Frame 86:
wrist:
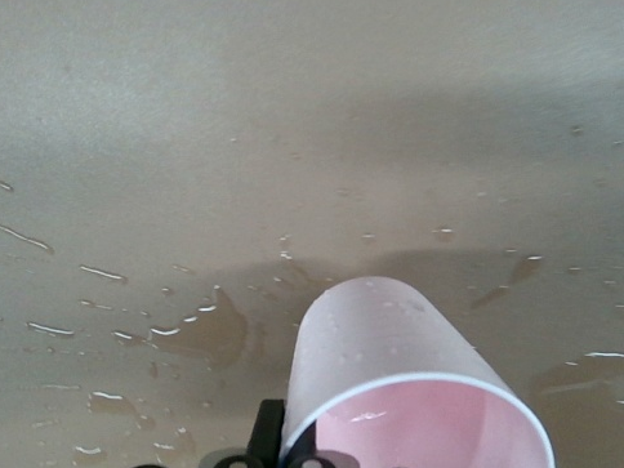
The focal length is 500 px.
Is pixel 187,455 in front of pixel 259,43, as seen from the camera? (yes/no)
No.

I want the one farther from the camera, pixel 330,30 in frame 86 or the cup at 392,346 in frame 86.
Pixel 330,30 in frame 86.

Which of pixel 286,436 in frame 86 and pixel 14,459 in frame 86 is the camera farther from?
Pixel 14,459 in frame 86.

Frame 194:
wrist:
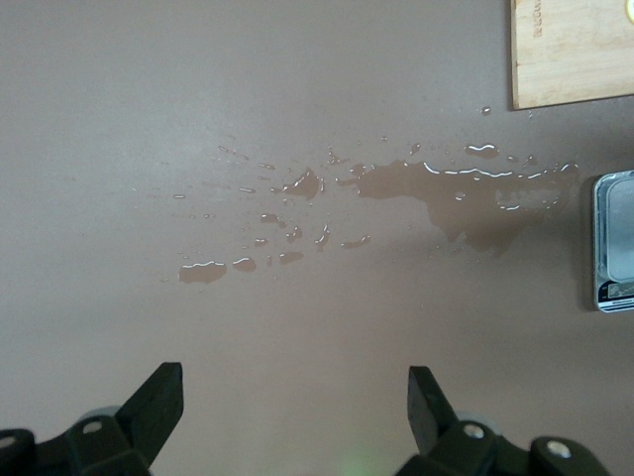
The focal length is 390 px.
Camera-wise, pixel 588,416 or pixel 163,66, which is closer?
Pixel 163,66.

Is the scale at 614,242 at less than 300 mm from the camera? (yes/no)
No.

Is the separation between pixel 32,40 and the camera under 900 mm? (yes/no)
Yes.

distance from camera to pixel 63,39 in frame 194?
~501 mm.

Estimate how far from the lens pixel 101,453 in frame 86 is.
~273 mm.

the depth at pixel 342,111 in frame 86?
~226 mm.

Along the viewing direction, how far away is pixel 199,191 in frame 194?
~545 mm.

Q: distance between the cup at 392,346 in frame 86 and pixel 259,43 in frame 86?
~148 mm.

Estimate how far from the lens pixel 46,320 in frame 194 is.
~590 mm.

